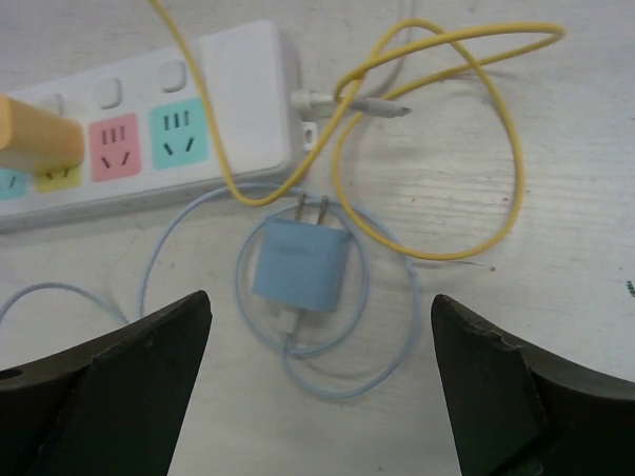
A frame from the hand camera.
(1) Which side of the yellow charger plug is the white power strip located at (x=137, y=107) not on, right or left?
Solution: Left
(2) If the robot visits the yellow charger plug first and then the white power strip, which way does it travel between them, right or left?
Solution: Right
